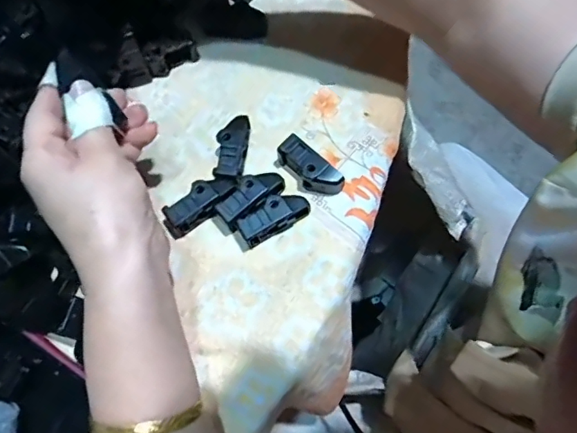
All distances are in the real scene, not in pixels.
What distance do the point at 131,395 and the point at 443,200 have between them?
0.47 metres

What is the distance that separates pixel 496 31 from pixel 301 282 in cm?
19.6

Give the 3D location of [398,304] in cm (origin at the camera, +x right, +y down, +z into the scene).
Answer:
(17.8, 14.3, 81.2)

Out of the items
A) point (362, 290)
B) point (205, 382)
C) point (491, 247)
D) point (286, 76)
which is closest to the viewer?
point (205, 382)

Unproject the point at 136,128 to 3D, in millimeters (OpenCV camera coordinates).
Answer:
(-92, -53, 311)

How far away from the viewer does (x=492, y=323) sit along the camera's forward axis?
34.4cm

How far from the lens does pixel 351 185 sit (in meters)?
0.36

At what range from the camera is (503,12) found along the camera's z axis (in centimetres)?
29.0

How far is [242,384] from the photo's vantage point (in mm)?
306

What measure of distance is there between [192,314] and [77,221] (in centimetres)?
11.1

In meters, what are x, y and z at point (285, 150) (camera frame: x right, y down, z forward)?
(-0.002, -0.045, 0.348)

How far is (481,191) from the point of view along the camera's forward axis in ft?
2.14

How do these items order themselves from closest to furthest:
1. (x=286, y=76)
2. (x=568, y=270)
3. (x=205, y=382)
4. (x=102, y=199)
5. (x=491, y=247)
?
(x=102, y=199) → (x=568, y=270) → (x=205, y=382) → (x=286, y=76) → (x=491, y=247)

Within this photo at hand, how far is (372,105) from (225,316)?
7.44 inches

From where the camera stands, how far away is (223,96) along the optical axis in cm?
38.9

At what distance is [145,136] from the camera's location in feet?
1.02

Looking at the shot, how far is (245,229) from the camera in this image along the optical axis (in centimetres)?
33.0

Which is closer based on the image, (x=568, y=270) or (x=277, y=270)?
(x=568, y=270)

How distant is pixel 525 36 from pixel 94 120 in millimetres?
248

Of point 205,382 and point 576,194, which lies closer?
point 576,194

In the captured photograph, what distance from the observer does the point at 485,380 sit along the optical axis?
0.30 meters

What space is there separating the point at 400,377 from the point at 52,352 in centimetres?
29.9

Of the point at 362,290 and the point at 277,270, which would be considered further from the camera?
the point at 362,290
